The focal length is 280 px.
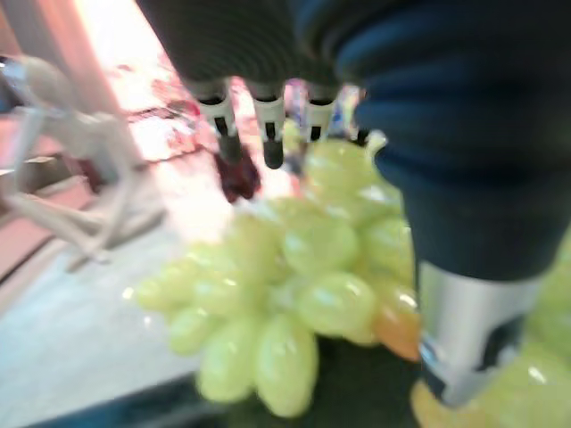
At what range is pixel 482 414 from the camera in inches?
3.25

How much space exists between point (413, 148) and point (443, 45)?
0.053 ft

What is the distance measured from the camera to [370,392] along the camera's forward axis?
111 mm

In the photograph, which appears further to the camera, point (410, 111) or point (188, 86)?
point (188, 86)

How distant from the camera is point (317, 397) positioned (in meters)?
0.11

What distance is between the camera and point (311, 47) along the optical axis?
63mm

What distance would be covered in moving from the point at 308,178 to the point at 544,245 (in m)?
0.10

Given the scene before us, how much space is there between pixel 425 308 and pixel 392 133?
0.04m

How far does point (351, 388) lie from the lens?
0.11m

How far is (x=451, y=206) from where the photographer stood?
49mm

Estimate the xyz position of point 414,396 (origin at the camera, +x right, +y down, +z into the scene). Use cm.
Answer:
(4.2, 5.8, 9.6)

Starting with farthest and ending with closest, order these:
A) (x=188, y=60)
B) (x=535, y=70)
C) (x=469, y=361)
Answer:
1. (x=188, y=60)
2. (x=469, y=361)
3. (x=535, y=70)

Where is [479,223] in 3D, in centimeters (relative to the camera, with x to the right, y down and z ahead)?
(3.1, -0.1, 4.6)

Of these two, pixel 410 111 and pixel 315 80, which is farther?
pixel 315 80

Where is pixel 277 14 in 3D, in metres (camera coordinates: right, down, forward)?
(-0.004, -0.049, 0.063)

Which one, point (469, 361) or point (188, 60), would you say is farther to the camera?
point (188, 60)

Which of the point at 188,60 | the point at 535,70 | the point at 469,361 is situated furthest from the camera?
the point at 188,60

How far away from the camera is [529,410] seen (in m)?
0.08

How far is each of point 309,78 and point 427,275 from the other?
69 millimetres

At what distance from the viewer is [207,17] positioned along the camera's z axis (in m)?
0.07

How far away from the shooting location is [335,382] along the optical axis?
11.7 centimetres
